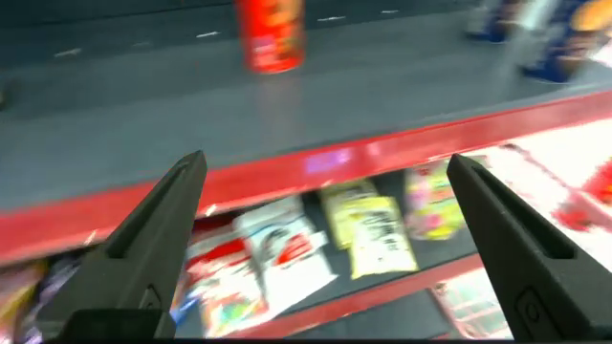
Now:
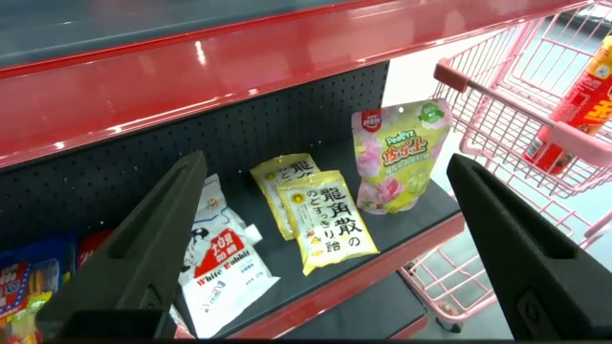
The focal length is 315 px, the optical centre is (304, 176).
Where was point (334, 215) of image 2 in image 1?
[382, 235]
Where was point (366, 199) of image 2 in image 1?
[413, 225]
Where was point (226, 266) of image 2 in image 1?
[297, 261]
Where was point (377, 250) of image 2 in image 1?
[415, 268]
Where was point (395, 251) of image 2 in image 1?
[429, 271]
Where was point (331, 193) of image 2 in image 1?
[382, 216]
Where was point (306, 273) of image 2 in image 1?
[354, 278]
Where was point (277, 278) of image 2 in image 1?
[337, 275]
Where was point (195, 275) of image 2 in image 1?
[273, 264]
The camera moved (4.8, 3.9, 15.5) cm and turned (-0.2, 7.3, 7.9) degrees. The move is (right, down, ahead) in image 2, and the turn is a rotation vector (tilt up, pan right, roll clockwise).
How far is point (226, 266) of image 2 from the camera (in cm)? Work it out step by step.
Same point in image 1: (297, 261)
Lens distortion: small
With the camera's turn undone = (297, 261) rotated by (0.2, -7.3, -7.9) degrees = (269, 263)
Disparity in x = 269 − 226 = 43 px
Pixels from centre = 269 − 304 = -35 px
Depth = (focal length × move right − pixels from centre × move ahead) ÷ disparity = (315 × 4.8 − (-35) × 15.5) ÷ 43 = (1512 − (-542.5)) ÷ 43 = 2054.5 ÷ 43 = 47.8 cm
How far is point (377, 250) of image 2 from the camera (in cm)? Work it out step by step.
Same point in image 1: (415, 268)
Lens distortion: small
With the camera's turn undone = (415, 268) rotated by (0.2, -7.3, -7.9) degrees = (383, 251)
Disparity in x = 383 − 377 = 6 px, too small to triangulate
Estimated depth ≈ 52.8 cm
